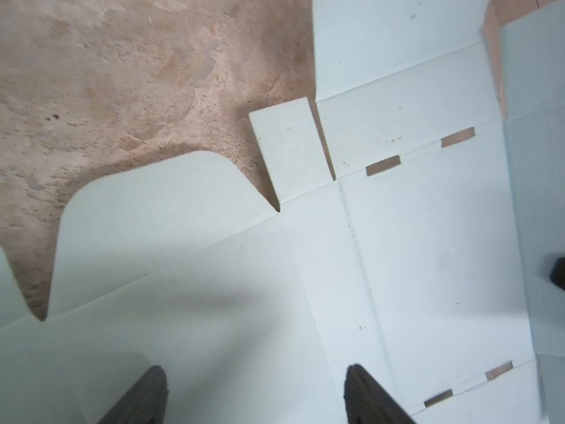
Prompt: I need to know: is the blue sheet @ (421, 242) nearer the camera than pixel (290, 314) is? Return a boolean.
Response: False

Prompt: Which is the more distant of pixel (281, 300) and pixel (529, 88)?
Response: Pixel (529, 88)

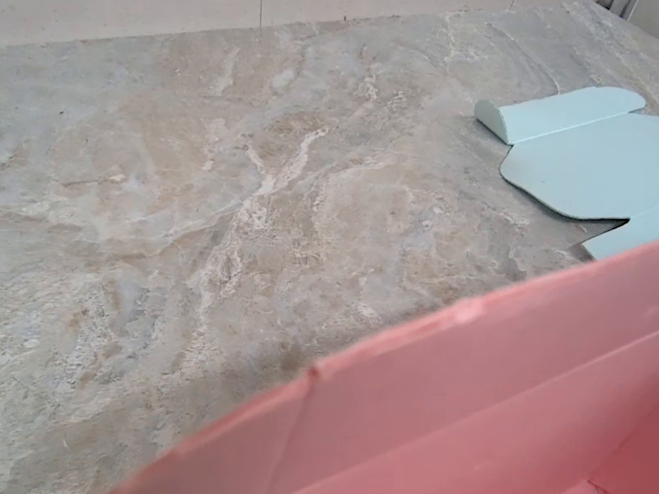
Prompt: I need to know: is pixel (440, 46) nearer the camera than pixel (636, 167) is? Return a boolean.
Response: False

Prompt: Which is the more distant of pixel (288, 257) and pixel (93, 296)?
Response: Pixel (288, 257)

